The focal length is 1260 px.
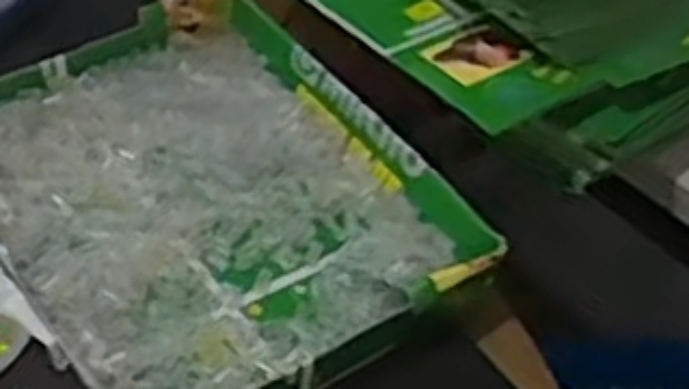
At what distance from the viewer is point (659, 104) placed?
686 millimetres

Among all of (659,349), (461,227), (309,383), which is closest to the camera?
(309,383)

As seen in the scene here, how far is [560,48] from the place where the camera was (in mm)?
659

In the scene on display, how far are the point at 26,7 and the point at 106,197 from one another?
16.6 centimetres

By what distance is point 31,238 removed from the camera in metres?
0.647

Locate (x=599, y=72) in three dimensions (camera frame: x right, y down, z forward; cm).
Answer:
(13.0, -6.2, 66.5)

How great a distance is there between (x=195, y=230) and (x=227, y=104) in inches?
3.64

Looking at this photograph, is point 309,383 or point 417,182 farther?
point 417,182

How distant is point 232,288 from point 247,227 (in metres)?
0.042

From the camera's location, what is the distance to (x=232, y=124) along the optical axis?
719mm

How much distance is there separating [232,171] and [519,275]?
2.984 ft

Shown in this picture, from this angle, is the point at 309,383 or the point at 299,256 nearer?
the point at 309,383

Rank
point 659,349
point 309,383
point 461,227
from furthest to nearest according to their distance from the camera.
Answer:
point 659,349 > point 461,227 > point 309,383

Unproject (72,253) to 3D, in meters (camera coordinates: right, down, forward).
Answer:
(-0.141, 0.031, 0.643)

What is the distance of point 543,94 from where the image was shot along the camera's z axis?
659 mm

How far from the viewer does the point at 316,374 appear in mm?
598

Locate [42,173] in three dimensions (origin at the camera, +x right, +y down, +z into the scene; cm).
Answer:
(-16.6, -1.1, 68.0)

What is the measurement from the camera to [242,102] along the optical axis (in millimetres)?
729

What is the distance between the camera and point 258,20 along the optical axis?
29.81 inches

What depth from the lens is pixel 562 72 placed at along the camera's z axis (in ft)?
2.170

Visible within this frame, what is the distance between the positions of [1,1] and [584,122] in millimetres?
358

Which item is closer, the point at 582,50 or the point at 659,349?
the point at 582,50

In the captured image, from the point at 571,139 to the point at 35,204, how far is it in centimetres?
28.4
